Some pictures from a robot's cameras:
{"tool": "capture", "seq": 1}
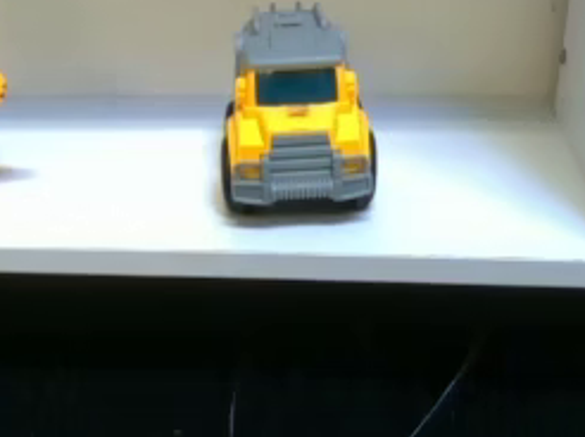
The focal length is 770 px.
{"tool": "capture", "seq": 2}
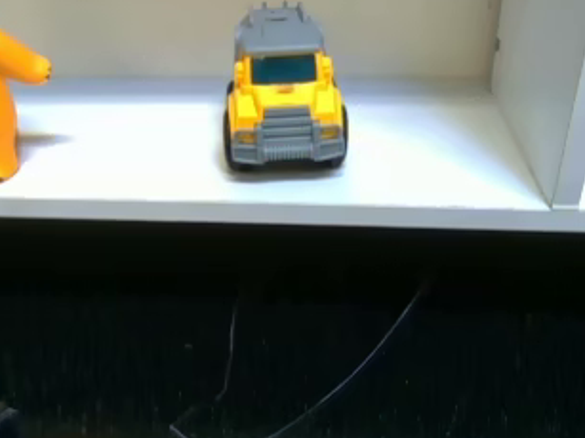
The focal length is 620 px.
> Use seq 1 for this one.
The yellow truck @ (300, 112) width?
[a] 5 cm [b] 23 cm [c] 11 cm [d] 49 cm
a
